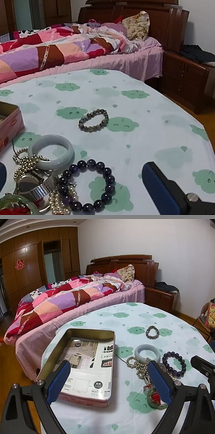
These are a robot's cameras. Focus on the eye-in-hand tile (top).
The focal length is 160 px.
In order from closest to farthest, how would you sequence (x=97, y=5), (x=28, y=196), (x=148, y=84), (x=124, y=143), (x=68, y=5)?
(x=28, y=196) < (x=124, y=143) < (x=148, y=84) < (x=97, y=5) < (x=68, y=5)

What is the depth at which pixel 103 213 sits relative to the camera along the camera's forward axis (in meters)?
0.167

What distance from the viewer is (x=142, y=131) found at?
297 millimetres

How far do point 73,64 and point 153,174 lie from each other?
3.523 ft

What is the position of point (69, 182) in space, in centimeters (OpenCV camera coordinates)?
(-4.9, 10.4, 20.4)

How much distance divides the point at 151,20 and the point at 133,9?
335mm

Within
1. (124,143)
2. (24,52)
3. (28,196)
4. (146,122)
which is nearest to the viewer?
(28,196)

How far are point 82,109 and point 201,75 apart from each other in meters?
1.313

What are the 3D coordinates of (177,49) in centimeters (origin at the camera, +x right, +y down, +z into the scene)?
(74.5, -59.0, 150.3)

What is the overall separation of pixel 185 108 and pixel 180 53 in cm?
53.2

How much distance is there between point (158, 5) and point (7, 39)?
188.2cm

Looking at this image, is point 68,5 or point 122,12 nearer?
point 122,12

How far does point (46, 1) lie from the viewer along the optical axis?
2.684m

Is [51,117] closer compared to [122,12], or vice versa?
[51,117]

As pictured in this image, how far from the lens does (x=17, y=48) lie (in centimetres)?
102.7

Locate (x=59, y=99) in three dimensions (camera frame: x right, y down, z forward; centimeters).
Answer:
(-11.6, -2.1, 38.7)

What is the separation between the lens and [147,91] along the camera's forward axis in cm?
42.5

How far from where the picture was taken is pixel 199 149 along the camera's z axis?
251 mm

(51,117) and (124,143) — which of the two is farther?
(51,117)

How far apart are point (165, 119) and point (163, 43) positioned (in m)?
1.540

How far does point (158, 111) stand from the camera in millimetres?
349

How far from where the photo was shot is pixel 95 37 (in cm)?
138.1

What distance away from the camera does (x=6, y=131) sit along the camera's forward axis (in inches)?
9.63
